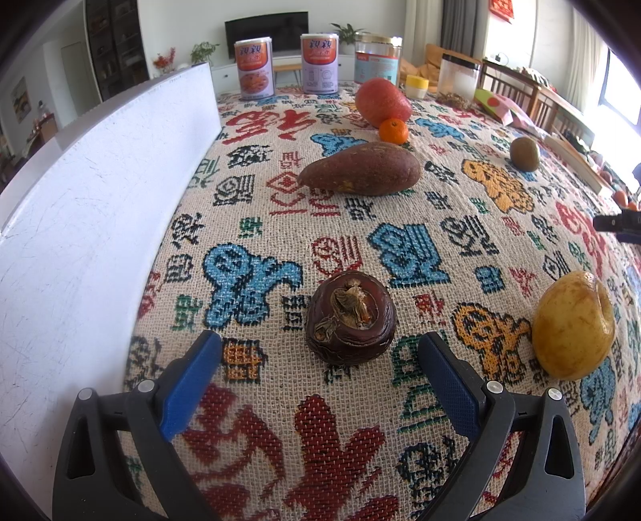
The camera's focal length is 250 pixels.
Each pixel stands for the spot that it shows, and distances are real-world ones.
Any idea how far the point at (342, 476) is from the point at (337, 217)? Tell me briefly.
Answer: It comes to 152 mm.
Which of the point at (204, 332) and the point at (152, 120) is the camera farther from? Tell me briefly.
Answer: I'd go with the point at (152, 120).
Figure out whether the point at (337, 217) or the point at (342, 476) is nearer the camera. Tell me briefly.
Answer: That would be the point at (342, 476).
If I'm looking through this camera, how far away is the point at (132, 340)? Tell me briefly.
Answer: It's roughly 111 mm from the lens.
Which is farther from the spot the photo was taken from, the point at (266, 451) or the point at (296, 126)? Tell me briefly.
Answer: The point at (296, 126) is deeper.
Let me check the distance from the point at (204, 332) to the point at (152, 120). Tell me briefly.
Answer: Around 151 mm, point to point.
